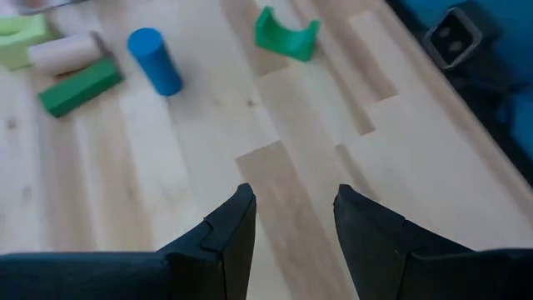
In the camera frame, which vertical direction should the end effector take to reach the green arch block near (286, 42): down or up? Up.
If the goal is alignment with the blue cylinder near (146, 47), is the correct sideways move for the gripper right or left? Left.
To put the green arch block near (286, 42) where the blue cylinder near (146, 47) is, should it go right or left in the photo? Left.
